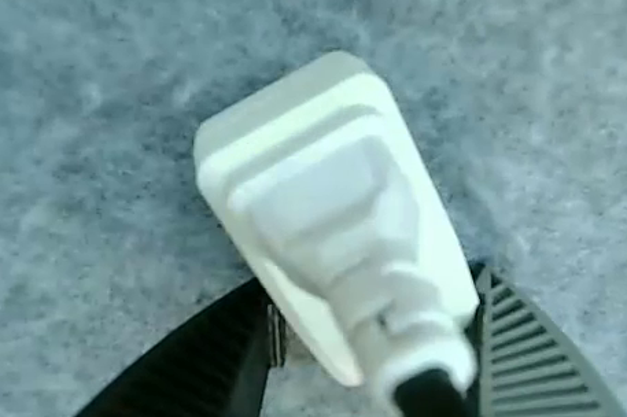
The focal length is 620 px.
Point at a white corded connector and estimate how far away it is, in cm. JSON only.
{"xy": [316, 183], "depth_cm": 8.8}
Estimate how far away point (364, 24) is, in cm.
9.7
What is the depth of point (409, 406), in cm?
7.6
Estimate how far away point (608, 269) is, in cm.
11.6
